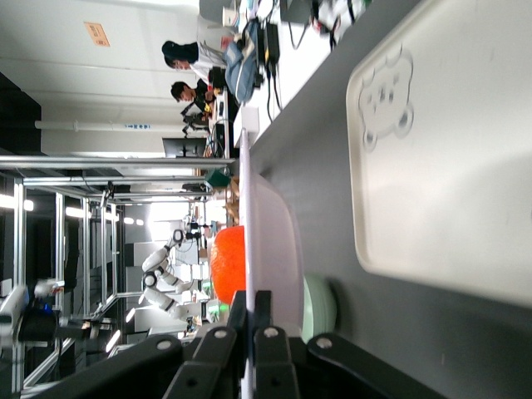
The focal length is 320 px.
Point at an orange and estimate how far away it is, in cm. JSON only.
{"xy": [228, 253], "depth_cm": 24.4}
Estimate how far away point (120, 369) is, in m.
0.10
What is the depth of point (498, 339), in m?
0.25
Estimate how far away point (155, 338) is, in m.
0.11
